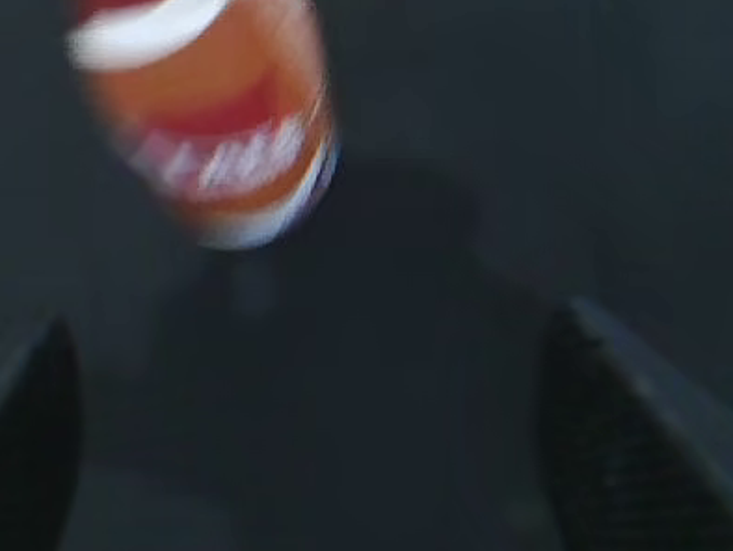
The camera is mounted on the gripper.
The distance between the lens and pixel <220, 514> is 25.1 cm.
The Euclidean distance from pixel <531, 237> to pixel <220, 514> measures 11.4 cm.
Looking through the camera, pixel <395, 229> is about 26.5 cm away.
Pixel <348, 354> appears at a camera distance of 25.8 cm.
